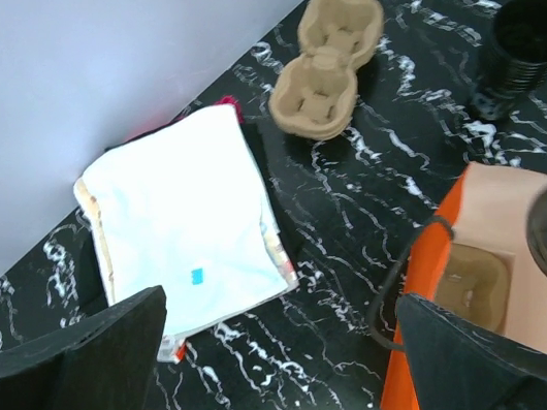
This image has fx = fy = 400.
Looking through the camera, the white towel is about 54.6 centimetres away.
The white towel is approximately 25.8 centimetres in width.
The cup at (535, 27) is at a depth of 46.1 centimetres.
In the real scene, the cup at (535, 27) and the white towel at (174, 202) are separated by 48.8 centimetres, point to point.
